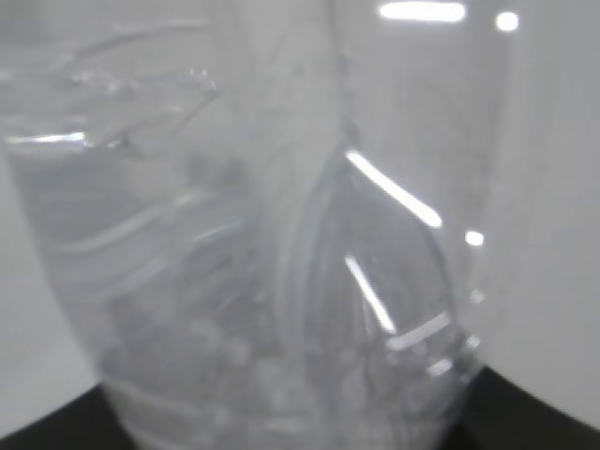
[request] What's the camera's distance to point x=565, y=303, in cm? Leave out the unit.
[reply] 30.0
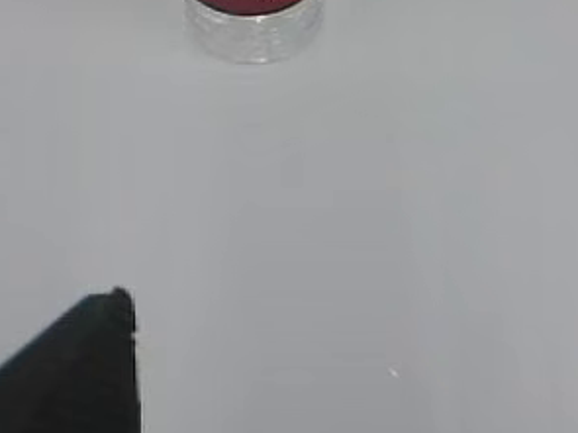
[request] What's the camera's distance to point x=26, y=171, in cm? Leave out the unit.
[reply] 40.0
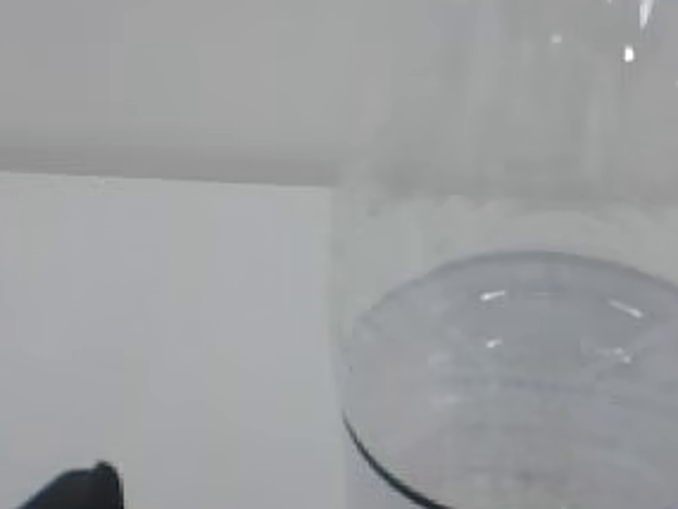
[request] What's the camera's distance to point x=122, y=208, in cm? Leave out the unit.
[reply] 44.9
